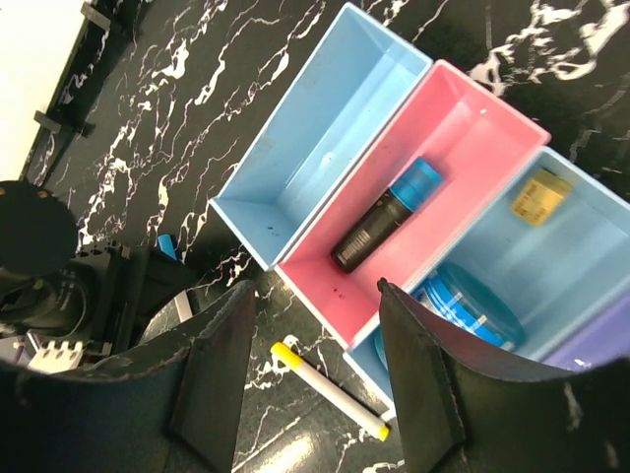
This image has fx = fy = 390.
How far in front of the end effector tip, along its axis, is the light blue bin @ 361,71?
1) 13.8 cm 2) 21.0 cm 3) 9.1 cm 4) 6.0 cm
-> 2)
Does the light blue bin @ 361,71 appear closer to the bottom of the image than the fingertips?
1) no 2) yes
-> 1)
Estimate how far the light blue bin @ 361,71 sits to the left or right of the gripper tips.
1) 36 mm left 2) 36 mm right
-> 2)
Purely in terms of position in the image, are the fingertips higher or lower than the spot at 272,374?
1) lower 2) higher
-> 2)
